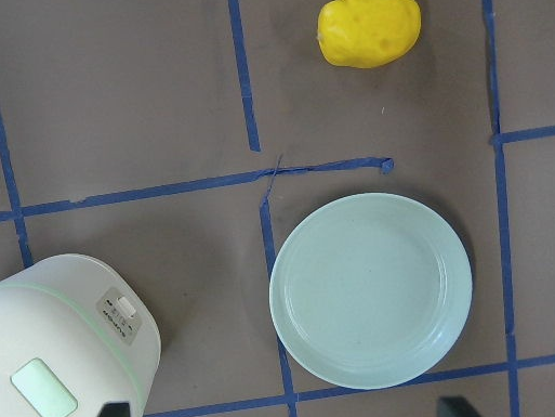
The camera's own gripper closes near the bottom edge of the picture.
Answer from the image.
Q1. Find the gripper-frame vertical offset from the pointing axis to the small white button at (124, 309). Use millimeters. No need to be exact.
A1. Down 36mm.

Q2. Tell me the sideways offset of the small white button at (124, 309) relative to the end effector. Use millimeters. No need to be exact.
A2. Left 115mm.

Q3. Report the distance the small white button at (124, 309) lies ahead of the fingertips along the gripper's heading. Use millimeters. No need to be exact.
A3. 269mm.

